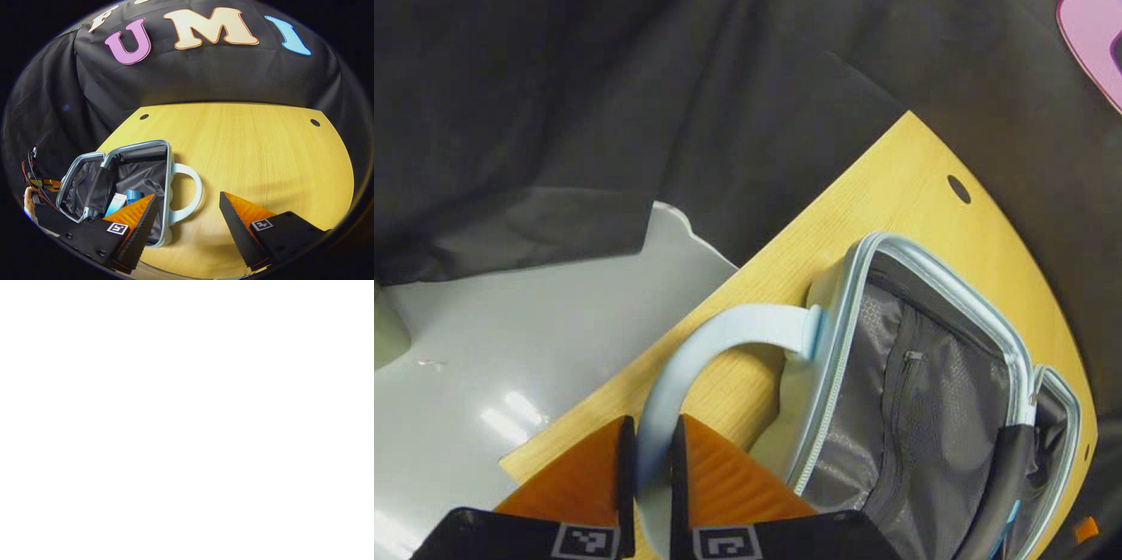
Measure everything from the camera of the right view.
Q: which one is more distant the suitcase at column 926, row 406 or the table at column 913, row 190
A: The table is further away.
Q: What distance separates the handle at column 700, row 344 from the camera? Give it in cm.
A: Looks like 14.5 cm.
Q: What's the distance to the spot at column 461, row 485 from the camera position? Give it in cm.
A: Around 49.8 cm.
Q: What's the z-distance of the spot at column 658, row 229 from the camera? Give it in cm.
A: Depth: 103.9 cm.
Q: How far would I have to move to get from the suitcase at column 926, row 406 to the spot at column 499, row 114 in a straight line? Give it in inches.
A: About 23.9 in apart.
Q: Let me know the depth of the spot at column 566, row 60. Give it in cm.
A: 41.2 cm.
